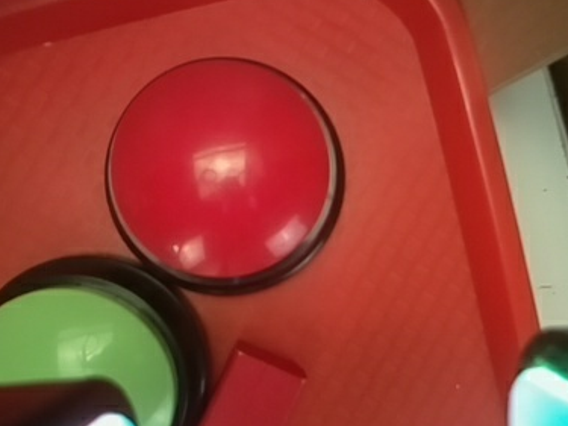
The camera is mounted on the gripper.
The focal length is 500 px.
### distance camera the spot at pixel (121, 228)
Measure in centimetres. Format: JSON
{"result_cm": 18.3}

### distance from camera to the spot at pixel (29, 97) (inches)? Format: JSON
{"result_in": 8.0}

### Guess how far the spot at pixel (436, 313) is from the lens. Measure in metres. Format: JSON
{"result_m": 0.201}

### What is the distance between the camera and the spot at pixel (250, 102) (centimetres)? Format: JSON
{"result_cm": 18.1}

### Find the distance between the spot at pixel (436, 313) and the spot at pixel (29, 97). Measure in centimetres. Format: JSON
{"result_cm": 18.6}

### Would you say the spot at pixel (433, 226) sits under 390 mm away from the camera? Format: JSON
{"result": true}

